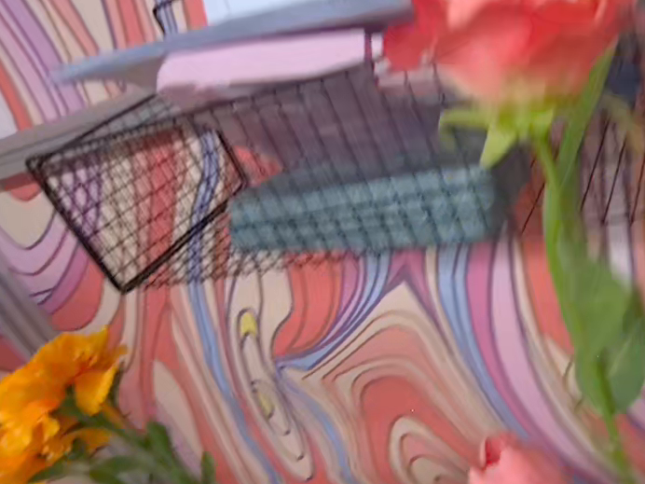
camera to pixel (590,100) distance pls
roughly 188 millimeters
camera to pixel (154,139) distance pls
roughly 646 millimeters
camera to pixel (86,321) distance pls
roughly 842 millimeters
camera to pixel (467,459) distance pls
roughly 638 millimeters
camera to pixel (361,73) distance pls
roughly 292 millimeters
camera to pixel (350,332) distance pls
roughly 643 millimeters
